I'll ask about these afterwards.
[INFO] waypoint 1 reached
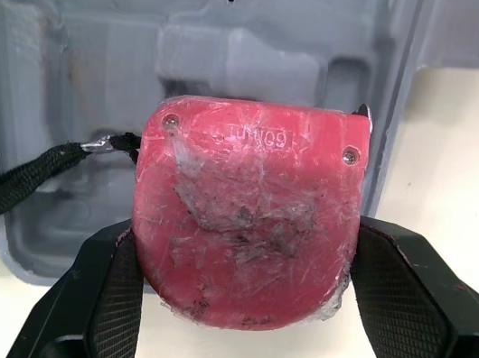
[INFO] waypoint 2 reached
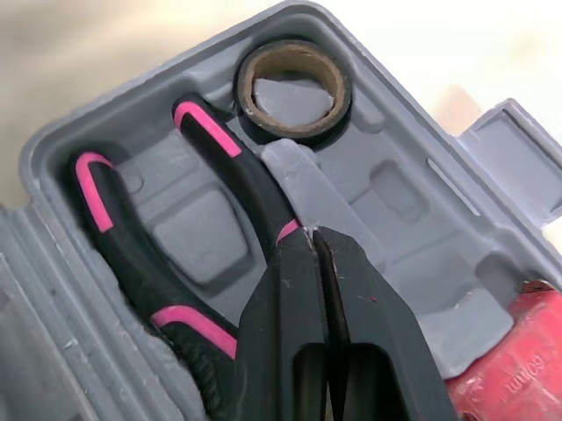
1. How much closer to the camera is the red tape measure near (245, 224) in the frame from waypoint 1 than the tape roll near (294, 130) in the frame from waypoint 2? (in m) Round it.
0.03
